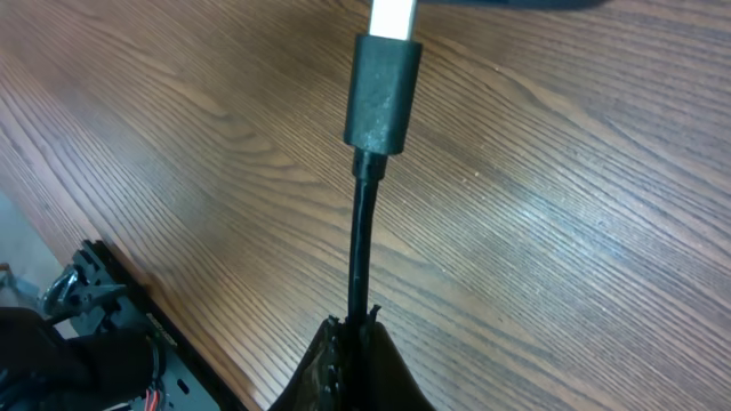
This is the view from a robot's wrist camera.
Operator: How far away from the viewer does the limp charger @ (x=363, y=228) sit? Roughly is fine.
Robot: 87 mm
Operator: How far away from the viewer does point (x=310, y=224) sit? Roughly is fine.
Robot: 338 mm
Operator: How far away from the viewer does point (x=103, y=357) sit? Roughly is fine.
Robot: 285 mm
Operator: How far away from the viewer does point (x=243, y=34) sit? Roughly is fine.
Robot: 394 mm
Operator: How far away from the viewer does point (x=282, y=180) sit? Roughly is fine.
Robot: 353 mm
